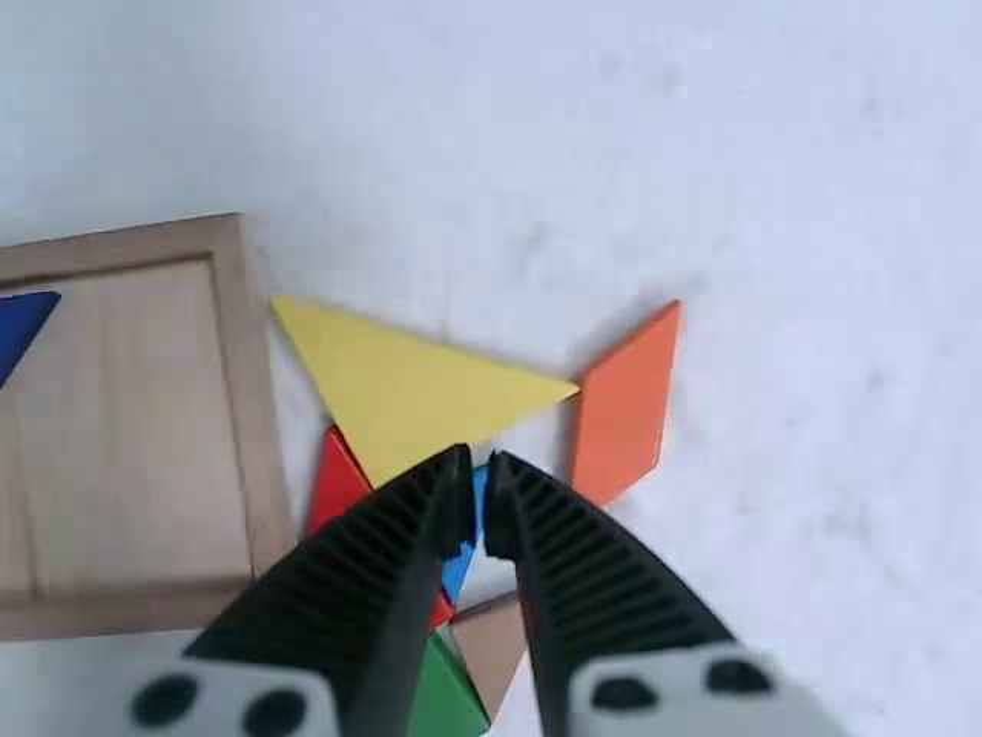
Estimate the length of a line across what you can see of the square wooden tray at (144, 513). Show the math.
Actual size ≈ 12.1 cm
Edges: (121, 230), (150, 628)
Apparent size = √((150 - 121)² + (628 - 230)²) = 399 px
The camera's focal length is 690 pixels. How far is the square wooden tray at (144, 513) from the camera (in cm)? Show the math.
Depth = focal length × actual size / apparent size = 690 × 12.1 / 399 = 20.9 cm
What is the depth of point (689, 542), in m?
0.214
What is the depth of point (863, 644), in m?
0.214
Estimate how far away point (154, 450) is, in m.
0.216
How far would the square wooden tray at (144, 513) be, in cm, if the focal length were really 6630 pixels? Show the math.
Depth = focal length × actual size / apparent size = 6630 × 12.1 / 399 = 201.1 cm
